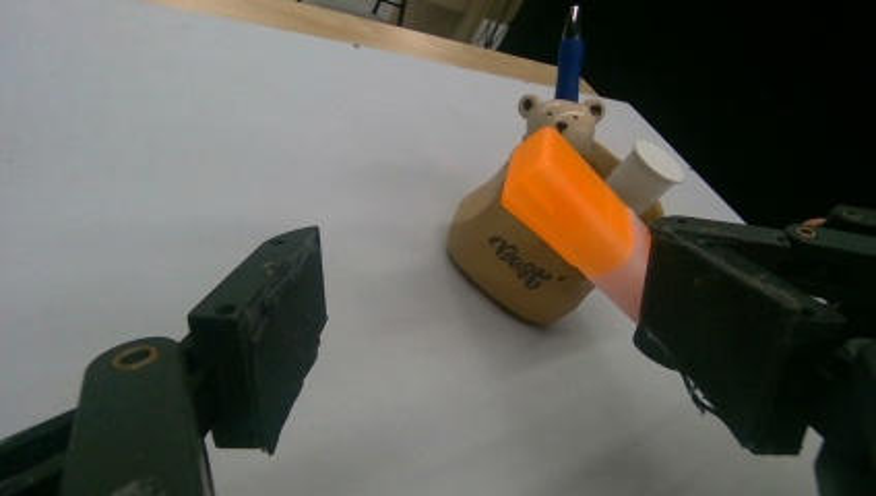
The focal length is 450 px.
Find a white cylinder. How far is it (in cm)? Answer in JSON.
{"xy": [647, 174], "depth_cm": 19.5}
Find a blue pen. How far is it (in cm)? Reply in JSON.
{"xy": [569, 63], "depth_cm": 21.3}
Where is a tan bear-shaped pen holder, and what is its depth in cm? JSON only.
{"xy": [517, 265], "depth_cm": 21.5}
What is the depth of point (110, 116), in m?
0.209
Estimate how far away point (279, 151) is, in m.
0.243
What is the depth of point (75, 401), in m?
0.133
